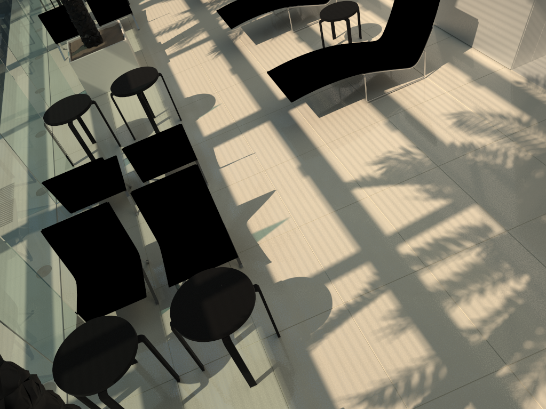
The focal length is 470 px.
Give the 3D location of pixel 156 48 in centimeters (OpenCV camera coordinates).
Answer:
(-218, -285, 935)

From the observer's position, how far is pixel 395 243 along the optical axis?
14.7ft

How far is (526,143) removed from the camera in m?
5.09

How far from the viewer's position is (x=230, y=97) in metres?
7.33

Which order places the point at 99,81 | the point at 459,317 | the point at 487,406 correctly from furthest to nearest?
the point at 99,81, the point at 459,317, the point at 487,406

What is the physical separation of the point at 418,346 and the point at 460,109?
3277 mm

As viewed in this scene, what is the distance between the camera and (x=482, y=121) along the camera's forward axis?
551 cm

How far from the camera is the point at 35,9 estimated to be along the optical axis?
10231 millimetres

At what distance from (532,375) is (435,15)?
4366mm

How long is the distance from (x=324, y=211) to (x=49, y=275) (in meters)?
3.07

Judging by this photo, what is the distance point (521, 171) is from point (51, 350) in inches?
190

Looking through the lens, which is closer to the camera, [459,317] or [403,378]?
[403,378]

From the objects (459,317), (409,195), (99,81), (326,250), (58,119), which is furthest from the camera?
(99,81)

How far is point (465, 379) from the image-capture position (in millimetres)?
3337

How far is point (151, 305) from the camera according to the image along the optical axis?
4633 millimetres

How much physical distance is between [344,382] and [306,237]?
169 centimetres

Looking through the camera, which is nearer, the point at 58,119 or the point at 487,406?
the point at 487,406

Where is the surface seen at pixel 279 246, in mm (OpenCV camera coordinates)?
(72, 436, 4824)

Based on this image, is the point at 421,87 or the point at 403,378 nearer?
the point at 403,378

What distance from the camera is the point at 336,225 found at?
4.86 metres

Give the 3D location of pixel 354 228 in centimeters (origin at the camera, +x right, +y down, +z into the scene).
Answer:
(83, 25, 477)

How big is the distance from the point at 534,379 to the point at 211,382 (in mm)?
2526

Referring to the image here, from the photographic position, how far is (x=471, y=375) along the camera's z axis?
132 inches
